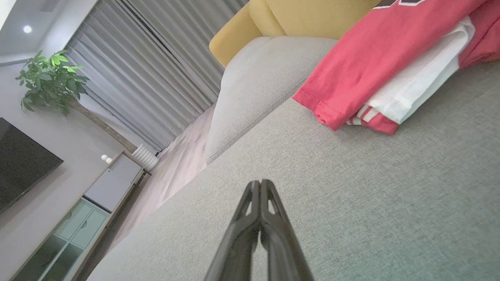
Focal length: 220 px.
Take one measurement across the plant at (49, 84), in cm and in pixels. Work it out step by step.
Actual size ≈ 78.8 cm
Edges: (26, 108), (70, 64)
Apparent size = √((70 - 26)² + (108 - 64)²) = 62 px
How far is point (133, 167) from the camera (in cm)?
292.0
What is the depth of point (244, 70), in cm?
114.1
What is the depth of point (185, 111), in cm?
379.7
